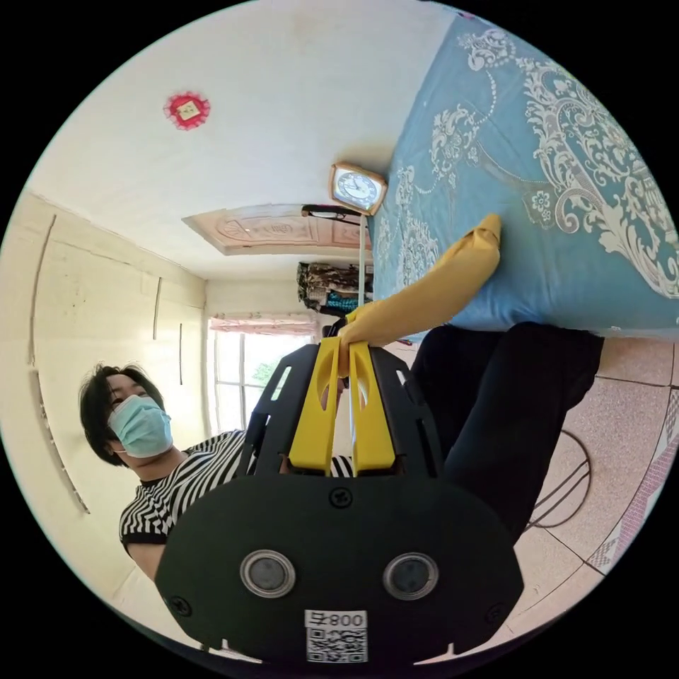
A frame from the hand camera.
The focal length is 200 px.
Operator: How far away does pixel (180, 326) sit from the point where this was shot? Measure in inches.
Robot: About 124 in.
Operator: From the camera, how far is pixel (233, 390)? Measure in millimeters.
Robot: About 4296 mm.
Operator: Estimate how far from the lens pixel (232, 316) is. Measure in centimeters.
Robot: About 388 cm.
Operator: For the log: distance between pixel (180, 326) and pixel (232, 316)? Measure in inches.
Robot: About 45 in.
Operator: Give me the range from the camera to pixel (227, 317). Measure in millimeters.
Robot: About 3866 mm.
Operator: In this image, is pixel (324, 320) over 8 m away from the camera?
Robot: No.
